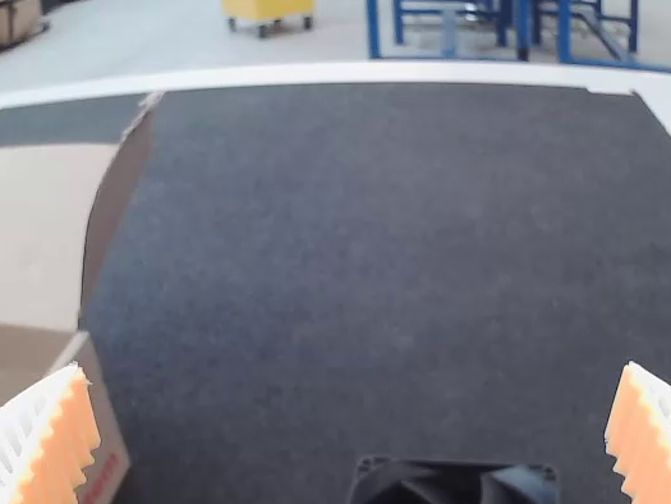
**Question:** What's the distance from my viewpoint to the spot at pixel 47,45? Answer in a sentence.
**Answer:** From the lens, the spot at pixel 47,45 is about 513.9 centimetres away.

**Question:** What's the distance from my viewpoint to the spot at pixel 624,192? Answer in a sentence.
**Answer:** From the lens, the spot at pixel 624,192 is about 60.2 centimetres away.

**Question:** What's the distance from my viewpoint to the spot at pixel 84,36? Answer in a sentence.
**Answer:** From the lens, the spot at pixel 84,36 is about 519.0 centimetres away.

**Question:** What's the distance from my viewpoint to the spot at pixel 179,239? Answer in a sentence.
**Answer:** From the lens, the spot at pixel 179,239 is about 57.5 centimetres away.

